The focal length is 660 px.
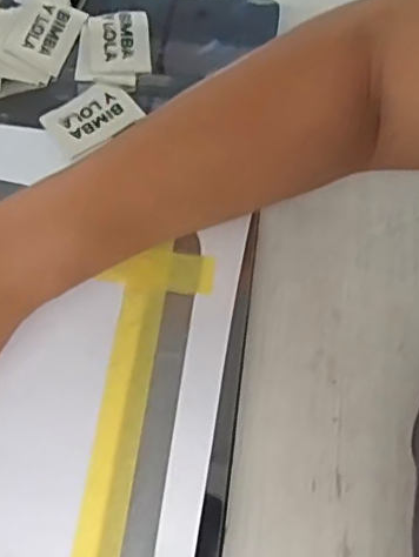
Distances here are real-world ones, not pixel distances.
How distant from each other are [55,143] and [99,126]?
0.030m

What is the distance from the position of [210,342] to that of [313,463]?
0.275ft

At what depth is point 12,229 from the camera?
12.44 inches

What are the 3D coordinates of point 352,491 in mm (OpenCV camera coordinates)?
(73, 111, 351)

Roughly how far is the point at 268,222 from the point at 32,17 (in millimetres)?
216

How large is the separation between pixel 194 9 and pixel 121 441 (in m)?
0.304

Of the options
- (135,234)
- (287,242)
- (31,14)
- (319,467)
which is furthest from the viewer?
(31,14)

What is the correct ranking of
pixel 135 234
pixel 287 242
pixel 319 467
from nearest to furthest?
pixel 135 234, pixel 319 467, pixel 287 242

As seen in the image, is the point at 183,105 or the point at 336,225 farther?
the point at 336,225

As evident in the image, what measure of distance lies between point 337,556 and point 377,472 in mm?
47

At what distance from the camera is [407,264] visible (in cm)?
40.3

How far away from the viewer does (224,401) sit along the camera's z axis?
0.362 meters

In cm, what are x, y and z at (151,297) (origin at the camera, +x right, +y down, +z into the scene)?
(-3.3, 1.1, 37.1)

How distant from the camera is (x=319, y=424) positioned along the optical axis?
364 mm

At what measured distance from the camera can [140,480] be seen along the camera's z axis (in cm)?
33.2

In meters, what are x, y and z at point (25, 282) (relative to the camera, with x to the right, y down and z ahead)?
(-0.090, 0.002, 0.313)

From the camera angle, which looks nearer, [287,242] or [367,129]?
[367,129]

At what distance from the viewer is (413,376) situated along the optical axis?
0.372 m

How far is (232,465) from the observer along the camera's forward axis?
355 millimetres

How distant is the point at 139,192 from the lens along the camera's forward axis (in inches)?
12.51

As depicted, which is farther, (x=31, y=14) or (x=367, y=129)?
(x=31, y=14)

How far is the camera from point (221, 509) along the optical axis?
345 millimetres

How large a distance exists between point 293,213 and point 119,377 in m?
0.147
